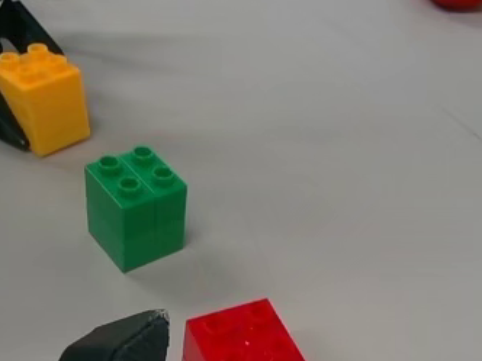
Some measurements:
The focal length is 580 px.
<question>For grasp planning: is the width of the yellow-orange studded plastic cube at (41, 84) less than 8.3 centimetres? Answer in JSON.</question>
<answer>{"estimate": true}</answer>
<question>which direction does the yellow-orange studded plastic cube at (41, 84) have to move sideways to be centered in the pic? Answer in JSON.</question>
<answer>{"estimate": "right"}</answer>
